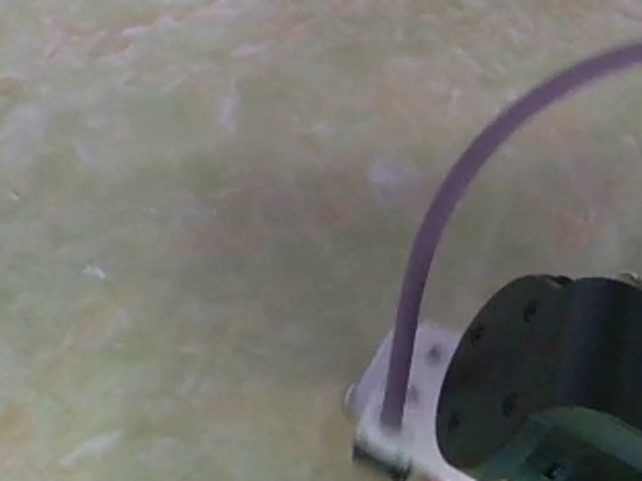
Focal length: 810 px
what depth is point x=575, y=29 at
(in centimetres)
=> 56.7
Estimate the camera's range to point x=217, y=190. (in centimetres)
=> 45.6
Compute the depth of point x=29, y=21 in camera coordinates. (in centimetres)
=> 47.9
